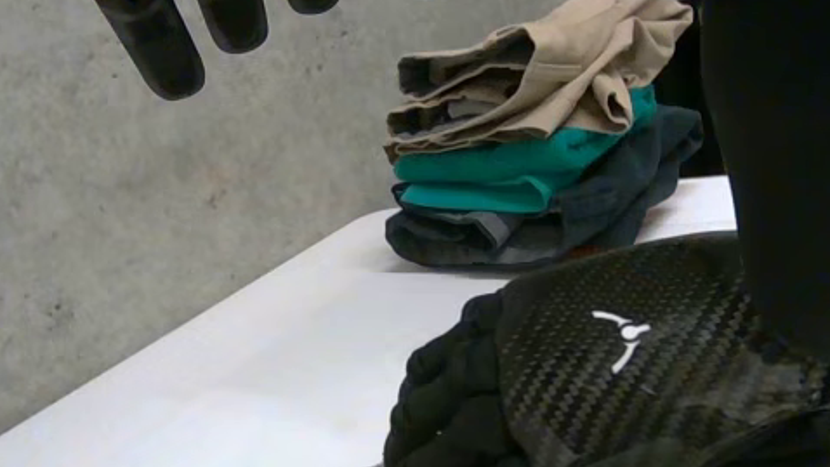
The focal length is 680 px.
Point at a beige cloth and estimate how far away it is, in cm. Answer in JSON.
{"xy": [563, 70], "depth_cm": 51.4}
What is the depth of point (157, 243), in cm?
71.4
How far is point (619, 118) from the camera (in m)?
0.514
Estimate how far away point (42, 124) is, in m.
0.622
